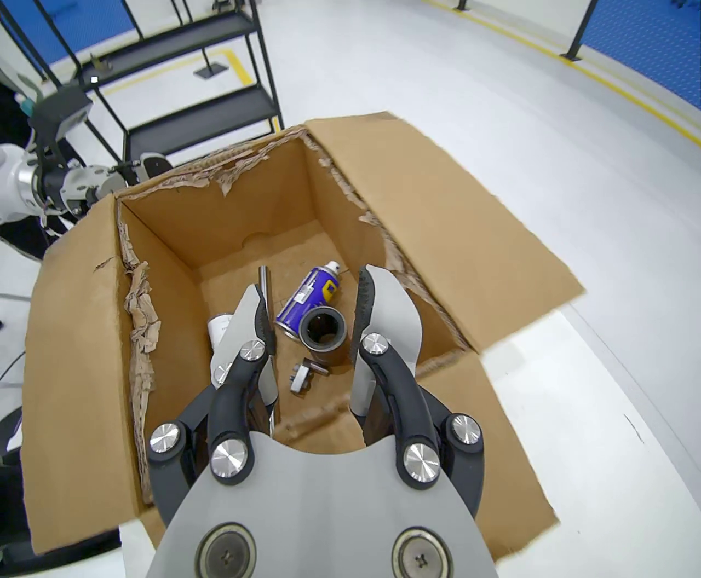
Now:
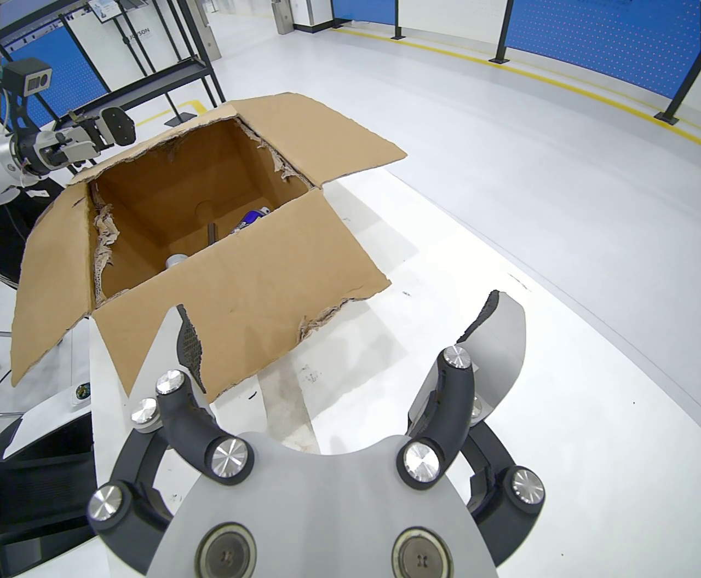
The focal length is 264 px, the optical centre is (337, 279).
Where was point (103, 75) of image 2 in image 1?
[134, 10]
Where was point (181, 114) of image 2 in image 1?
[212, 64]
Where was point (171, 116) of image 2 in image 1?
[202, 65]
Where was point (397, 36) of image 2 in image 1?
[461, 7]
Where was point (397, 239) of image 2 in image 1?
hidden
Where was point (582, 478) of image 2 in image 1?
out of view
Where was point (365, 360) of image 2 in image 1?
hidden
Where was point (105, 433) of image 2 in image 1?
[135, 539]
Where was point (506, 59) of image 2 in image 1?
[578, 57]
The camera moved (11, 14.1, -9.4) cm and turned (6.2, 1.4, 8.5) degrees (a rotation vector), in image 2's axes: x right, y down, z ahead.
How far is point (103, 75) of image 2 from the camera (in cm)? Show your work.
Same point in image 1: (134, 10)
Lens distortion: too large to triangulate
Depth by eye ≈ 298.0 cm
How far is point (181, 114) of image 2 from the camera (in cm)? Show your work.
Same point in image 1: (212, 64)
Lens distortion: too large to triangulate
Depth by eye ≈ 269.1 cm
